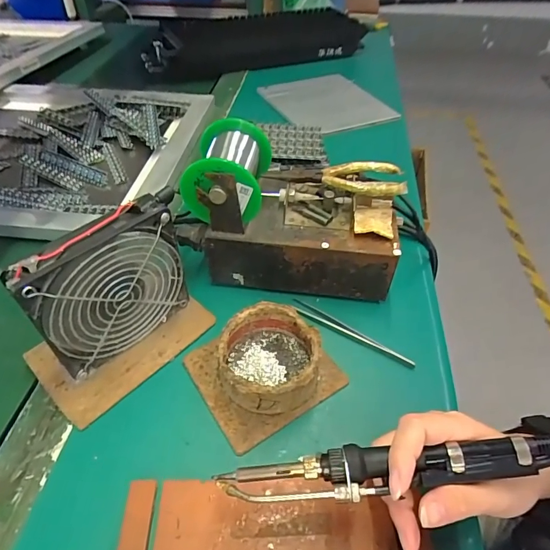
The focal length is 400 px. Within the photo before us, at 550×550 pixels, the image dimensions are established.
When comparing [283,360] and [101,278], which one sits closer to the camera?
[101,278]

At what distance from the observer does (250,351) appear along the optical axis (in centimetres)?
35.5

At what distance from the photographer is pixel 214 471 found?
0.29 m

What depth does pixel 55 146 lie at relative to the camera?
1.950 feet

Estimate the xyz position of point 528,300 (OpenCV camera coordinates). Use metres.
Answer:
(0.977, 0.098, 1.543)

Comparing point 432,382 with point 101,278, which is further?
point 432,382

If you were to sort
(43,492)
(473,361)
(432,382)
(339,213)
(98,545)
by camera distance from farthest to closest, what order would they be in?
(473,361) > (339,213) > (432,382) > (43,492) > (98,545)

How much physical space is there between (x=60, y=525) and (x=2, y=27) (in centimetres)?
109.7

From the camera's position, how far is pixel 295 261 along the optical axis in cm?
37.4

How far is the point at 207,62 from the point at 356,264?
574 millimetres

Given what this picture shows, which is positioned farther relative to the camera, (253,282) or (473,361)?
(473,361)

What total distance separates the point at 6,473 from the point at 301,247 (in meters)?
0.28

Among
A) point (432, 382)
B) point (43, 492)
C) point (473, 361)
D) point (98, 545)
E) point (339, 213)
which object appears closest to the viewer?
point (98, 545)

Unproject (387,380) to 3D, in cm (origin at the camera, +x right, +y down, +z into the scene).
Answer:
(9.7, 9.0, 34.5)

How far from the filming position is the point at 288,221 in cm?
38.0

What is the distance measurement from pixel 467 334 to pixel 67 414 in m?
1.53

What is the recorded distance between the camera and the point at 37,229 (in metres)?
0.45

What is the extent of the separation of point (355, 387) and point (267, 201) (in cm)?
19.3

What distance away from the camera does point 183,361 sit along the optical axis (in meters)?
0.35

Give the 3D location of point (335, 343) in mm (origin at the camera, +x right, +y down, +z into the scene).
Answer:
(56, 63, 371)

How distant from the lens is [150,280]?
1.092ft

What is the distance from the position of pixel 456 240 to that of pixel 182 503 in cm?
167.6

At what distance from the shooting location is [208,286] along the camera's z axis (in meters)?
0.42
